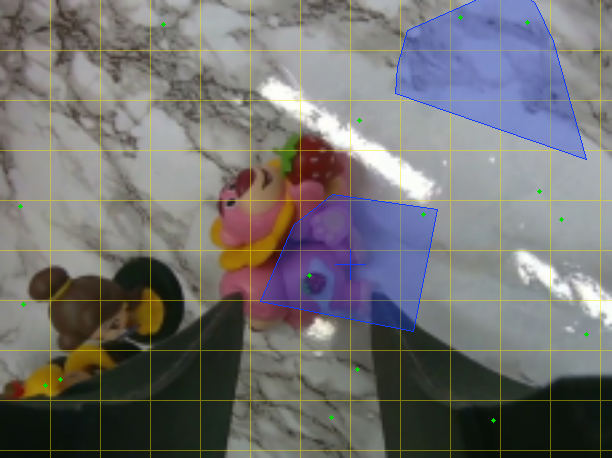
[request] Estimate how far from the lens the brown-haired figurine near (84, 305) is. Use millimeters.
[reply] 186 mm, roughly.
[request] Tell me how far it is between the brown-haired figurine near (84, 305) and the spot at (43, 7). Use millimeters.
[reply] They're about 182 mm apart.
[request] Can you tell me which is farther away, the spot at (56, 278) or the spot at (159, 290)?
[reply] I'd go with the spot at (159, 290).
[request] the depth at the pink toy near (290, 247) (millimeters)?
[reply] 185 mm from the camera.
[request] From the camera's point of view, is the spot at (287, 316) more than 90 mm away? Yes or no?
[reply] Yes.
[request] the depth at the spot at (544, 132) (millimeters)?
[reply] 173 mm from the camera.
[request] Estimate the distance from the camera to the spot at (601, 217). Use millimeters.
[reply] Depth: 167 mm.
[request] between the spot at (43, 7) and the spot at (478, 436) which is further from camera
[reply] The spot at (43, 7) is further away.
